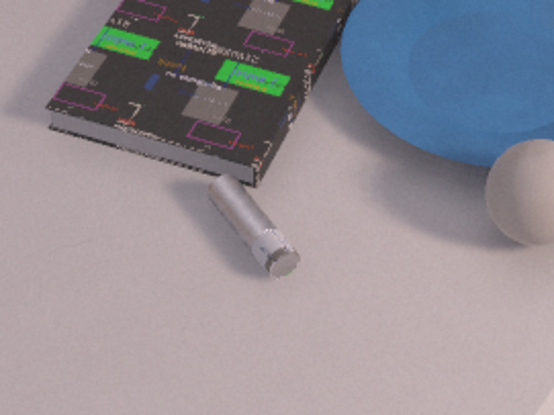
| depth to the plate near column 495, row 58 | 95 cm |
| the plate near column 495, row 58 / the book near column 211, row 54 distance | 17 cm |
| the ball near column 538, row 193 depth estimate | 81 cm |
